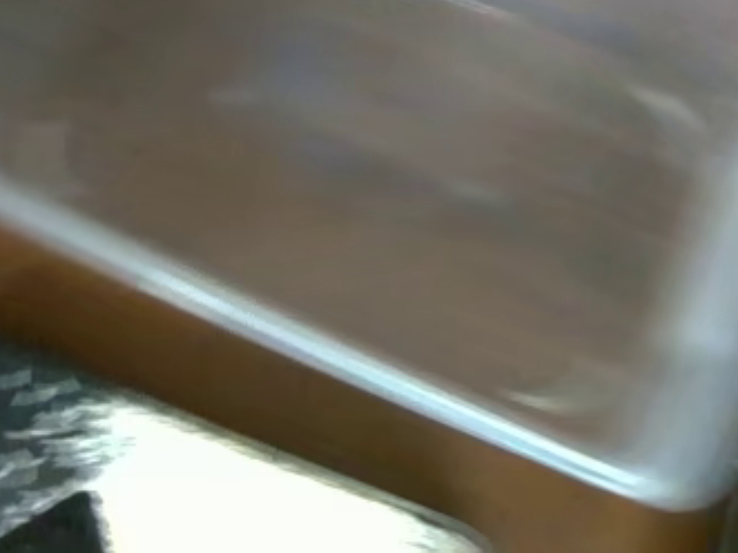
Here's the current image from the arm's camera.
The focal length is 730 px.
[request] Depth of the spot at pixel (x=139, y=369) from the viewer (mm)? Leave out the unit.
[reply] 311
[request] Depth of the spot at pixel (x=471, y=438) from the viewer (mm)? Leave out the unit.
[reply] 284
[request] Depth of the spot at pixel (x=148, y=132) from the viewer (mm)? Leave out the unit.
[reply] 336
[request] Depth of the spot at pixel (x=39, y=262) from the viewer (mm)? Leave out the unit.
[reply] 330
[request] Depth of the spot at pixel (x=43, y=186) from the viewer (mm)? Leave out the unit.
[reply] 337
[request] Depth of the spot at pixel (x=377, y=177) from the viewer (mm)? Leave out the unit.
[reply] 314
